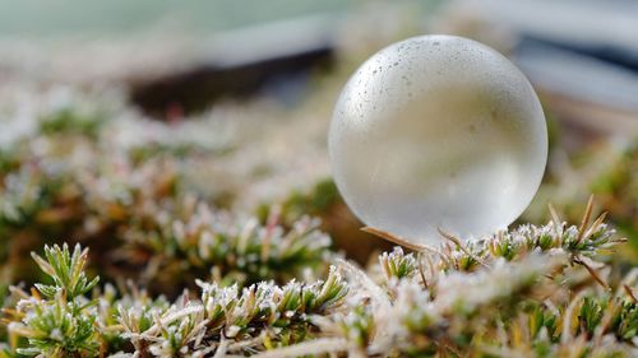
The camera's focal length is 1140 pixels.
distance between the translucent sphere at column 438, row 140 and the frosty plant at column 58, row 308: 8.9 cm
the frosty plant at column 58, row 308 z-depth: 24.0 cm
far object the spot at pixel column 414, row 158 vs the spot at pixel column 178, row 212: The spot at pixel column 178, row 212
